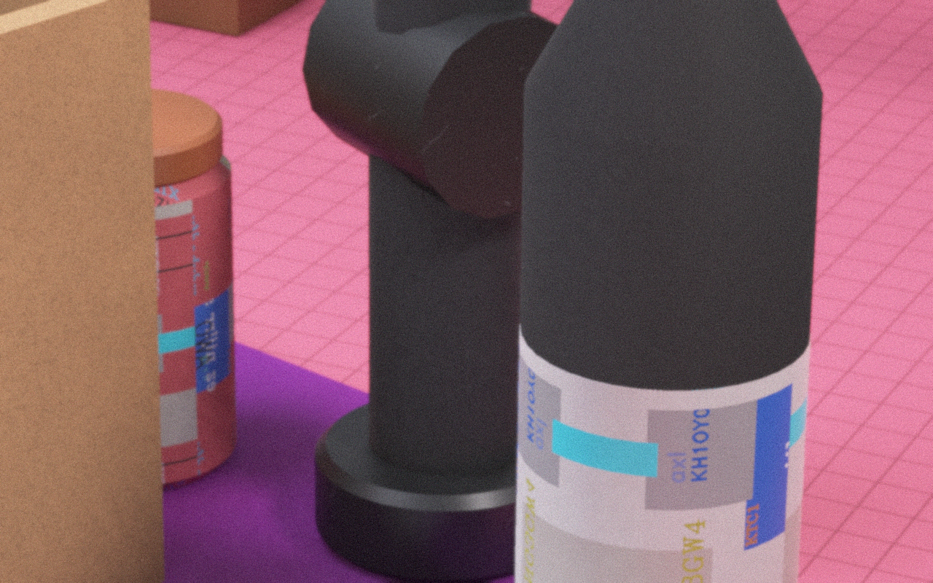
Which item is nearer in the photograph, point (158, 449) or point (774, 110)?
point (774, 110)

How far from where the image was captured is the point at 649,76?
3.307 feet

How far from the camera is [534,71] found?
3.421ft

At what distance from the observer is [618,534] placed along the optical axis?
3.471ft

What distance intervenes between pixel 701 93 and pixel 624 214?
0.042 metres

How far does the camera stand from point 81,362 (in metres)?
1.189

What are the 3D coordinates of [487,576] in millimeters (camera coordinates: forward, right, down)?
(1249, 7, 100)

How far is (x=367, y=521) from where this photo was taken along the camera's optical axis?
4.087 feet

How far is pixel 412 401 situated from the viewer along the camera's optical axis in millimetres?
1242

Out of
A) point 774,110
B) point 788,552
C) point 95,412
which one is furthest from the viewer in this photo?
point 95,412

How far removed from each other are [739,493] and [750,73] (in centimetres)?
13.0

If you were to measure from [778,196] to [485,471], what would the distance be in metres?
0.261

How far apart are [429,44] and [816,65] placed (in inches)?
23.51

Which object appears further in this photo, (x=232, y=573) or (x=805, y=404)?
(x=232, y=573)

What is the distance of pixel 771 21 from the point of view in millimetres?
1023

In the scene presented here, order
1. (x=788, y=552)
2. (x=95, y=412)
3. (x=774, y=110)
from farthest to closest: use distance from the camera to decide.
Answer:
(x=95, y=412)
(x=788, y=552)
(x=774, y=110)

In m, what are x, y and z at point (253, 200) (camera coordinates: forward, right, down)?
(1.579, -0.095, -0.041)

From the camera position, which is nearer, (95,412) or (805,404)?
(805,404)

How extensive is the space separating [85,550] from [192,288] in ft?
0.382

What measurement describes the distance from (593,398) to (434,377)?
0.197 m

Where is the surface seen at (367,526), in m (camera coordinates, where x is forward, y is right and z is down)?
(1.247, -0.035, 0.083)

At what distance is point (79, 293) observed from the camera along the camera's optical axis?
1.179 metres

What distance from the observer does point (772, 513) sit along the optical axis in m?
1.068
